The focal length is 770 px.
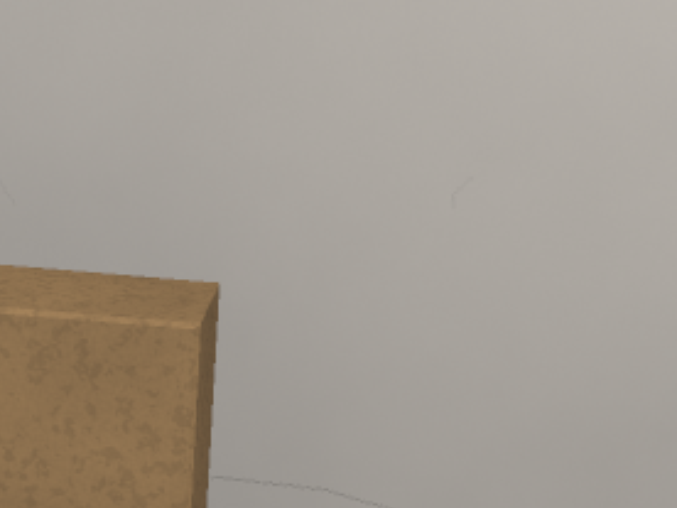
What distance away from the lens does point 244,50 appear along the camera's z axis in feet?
0.467

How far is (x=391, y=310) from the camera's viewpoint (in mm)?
151

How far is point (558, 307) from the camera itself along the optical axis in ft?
0.502

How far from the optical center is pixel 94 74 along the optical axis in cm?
14.1
